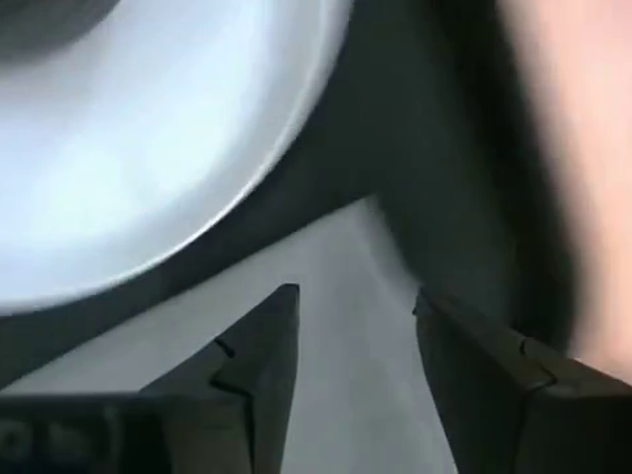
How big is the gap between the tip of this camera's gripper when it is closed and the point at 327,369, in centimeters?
7.8

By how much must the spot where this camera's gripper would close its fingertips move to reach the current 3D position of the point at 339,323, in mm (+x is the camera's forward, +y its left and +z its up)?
(68, 3, -18)

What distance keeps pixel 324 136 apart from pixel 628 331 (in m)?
0.166

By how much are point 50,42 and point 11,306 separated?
0.107m

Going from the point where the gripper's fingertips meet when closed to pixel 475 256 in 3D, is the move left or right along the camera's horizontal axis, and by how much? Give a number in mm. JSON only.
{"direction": "right", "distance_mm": 58}

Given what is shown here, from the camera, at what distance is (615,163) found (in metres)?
0.188

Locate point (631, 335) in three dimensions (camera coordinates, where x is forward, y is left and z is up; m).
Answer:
(0.194, -0.147, -0.046)

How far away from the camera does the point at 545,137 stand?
0.183 m

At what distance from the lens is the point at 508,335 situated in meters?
0.076

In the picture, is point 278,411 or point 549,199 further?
point 549,199

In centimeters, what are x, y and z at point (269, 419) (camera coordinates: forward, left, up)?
(7.4, 0.8, -3.1)

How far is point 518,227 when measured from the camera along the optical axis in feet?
0.610

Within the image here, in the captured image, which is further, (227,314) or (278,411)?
(227,314)

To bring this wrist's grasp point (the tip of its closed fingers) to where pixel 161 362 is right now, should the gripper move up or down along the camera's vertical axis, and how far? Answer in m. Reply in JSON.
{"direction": "down", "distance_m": 0.035}

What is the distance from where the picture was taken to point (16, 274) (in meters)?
0.169

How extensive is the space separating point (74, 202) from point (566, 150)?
0.685ft

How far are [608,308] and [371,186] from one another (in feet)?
0.406

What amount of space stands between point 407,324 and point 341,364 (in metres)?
0.032

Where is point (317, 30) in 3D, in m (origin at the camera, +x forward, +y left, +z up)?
(0.157, -0.001, 0.076)

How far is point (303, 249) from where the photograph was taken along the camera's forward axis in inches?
6.93

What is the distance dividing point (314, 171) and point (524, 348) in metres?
0.127

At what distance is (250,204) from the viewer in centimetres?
18.2

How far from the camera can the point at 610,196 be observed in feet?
0.620

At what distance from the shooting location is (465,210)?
186 millimetres
